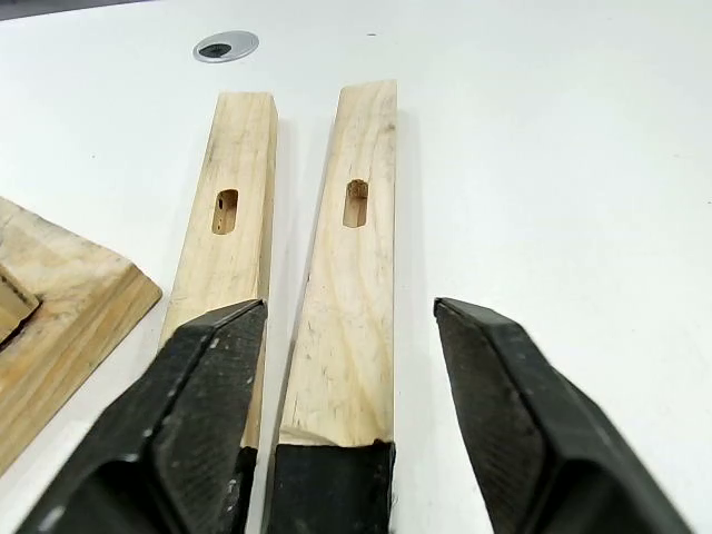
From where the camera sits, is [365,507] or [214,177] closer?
[365,507]

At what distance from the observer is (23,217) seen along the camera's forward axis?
0.156 metres

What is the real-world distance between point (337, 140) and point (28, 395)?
0.174 m

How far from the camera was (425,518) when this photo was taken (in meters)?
0.108

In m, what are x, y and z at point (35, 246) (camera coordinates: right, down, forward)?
(-0.139, -0.018, 0.147)

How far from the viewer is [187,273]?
0.141 m

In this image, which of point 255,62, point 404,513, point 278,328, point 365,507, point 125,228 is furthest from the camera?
point 255,62

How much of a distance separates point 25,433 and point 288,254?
0.407 feet

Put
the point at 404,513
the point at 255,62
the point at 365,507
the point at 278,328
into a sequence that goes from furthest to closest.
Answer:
the point at 255,62 > the point at 278,328 > the point at 404,513 > the point at 365,507

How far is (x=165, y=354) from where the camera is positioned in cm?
6.6

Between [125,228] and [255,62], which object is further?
[255,62]

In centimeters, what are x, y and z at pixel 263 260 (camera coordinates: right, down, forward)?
(-4.2, -1.2, 15.6)

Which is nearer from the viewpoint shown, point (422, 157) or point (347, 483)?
point (347, 483)

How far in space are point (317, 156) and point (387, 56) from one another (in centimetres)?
12.9

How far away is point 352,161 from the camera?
174mm

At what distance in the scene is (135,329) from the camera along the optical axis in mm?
151

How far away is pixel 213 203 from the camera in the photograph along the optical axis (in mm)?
167

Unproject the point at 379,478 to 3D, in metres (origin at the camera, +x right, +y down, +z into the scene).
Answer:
(0.007, 0.051, 0.090)

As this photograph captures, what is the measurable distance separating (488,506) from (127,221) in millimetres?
213

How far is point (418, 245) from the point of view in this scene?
0.558ft

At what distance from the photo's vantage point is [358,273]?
13.0cm

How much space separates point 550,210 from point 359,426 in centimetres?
15.0

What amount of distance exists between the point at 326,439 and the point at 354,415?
1.0cm
